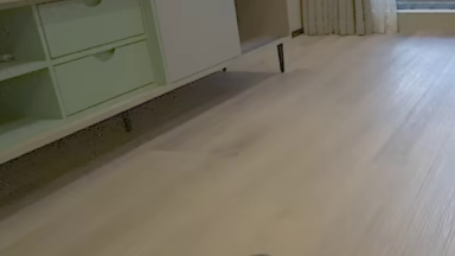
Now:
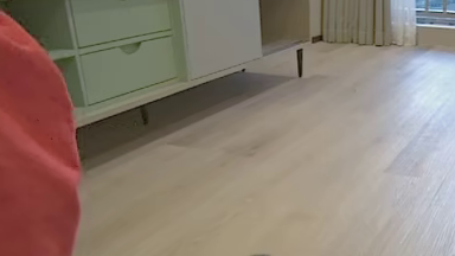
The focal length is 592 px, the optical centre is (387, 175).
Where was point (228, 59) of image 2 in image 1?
[206, 60]
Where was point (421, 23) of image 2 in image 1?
[401, 9]
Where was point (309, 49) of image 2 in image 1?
[290, 43]
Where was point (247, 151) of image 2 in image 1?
[232, 151]
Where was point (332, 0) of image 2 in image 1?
out of view
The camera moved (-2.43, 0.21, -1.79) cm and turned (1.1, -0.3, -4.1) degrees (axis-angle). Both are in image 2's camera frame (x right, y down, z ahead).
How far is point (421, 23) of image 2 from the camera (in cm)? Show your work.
In image 1: (401, 9)
Lens distortion: small
Corrected for the turn = (401, 9) rotated by (-1.1, 0.3, 4.1) degrees = (415, 23)
Shift in x = 415 - 421 = -6 px, too small to triangulate
Depth ~ 388.2 cm
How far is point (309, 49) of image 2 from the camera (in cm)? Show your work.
In image 1: (290, 43)
Lens distortion: small
Corrected for the turn = (290, 43) rotated by (-1.1, 0.3, 4.1) degrees = (303, 49)
Shift in x = 303 - 309 = -6 px, too small to triangulate
Depth ~ 356.9 cm
